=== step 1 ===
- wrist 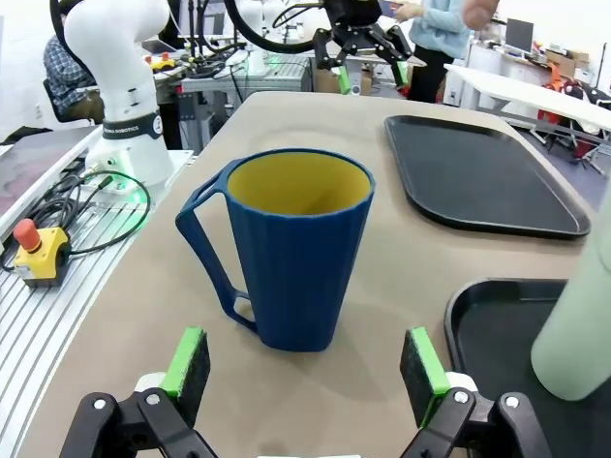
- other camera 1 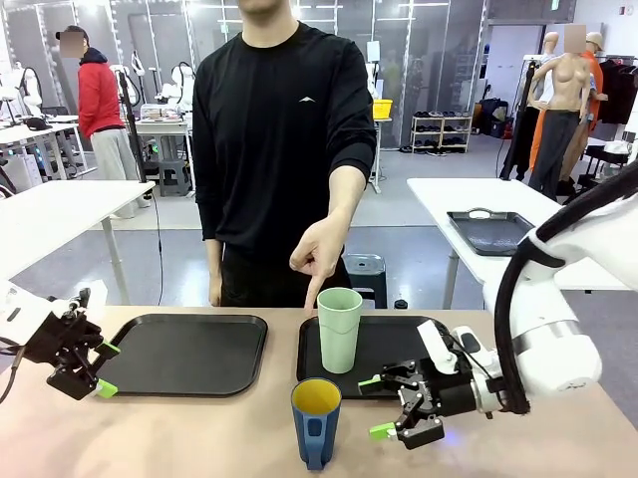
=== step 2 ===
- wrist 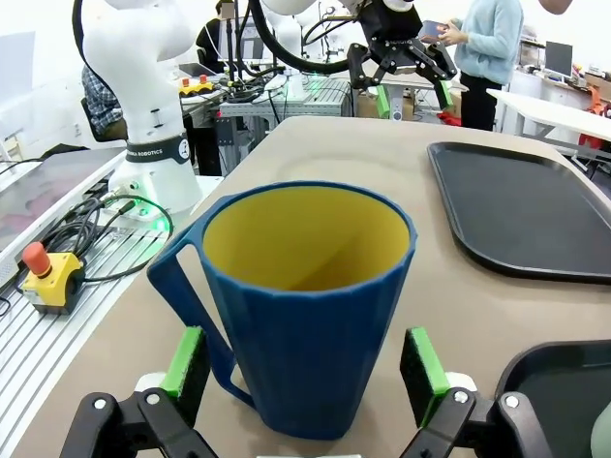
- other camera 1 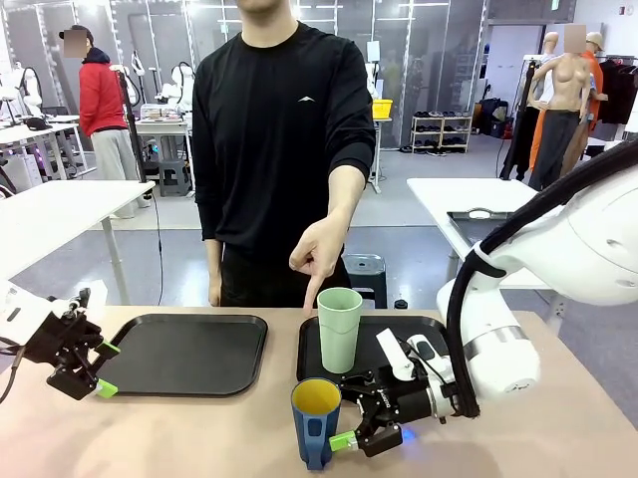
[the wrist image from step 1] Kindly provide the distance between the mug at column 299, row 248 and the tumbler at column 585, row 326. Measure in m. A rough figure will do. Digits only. 0.18
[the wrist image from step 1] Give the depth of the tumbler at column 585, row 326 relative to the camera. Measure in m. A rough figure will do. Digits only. 0.15
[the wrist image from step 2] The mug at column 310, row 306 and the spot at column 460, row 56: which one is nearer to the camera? mug at column 310, row 306
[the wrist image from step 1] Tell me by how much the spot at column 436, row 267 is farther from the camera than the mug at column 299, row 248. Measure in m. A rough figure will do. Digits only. 0.14
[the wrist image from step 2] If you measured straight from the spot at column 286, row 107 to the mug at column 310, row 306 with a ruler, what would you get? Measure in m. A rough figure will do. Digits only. 1.66
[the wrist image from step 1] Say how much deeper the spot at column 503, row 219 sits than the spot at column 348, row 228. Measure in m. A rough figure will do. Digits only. 0.20
